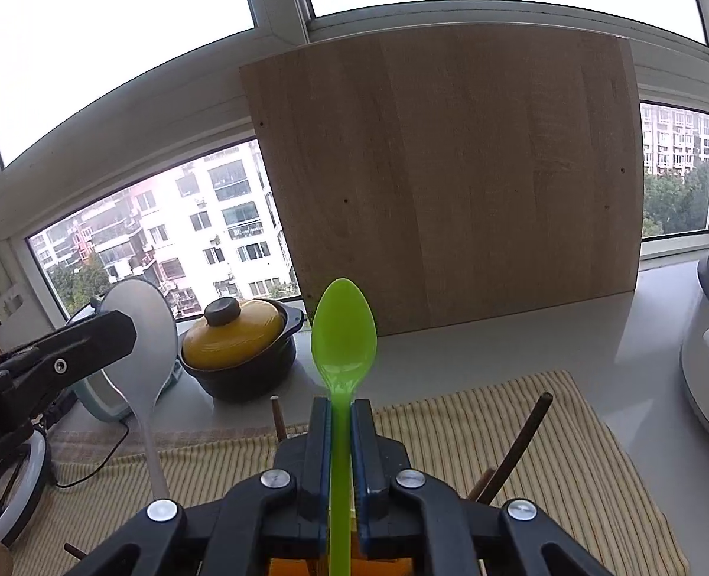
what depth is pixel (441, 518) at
6.4 cm
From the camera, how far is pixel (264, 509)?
6.6 cm
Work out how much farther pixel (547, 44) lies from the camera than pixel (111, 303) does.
22.0 cm
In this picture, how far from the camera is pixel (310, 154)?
42.5 cm
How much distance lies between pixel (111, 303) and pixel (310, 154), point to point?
34.8 cm
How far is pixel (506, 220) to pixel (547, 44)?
25.7 cm
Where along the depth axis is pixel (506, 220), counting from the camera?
45.3 cm
